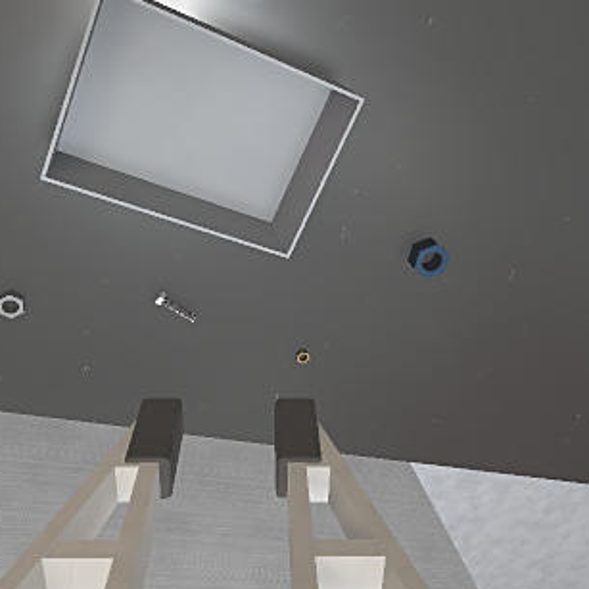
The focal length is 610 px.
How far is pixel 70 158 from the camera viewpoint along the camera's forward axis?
368 mm

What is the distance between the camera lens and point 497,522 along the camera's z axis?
2.250 metres

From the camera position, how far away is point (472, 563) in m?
2.333

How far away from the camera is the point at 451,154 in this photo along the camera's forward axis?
0.438 m

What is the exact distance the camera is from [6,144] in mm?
365
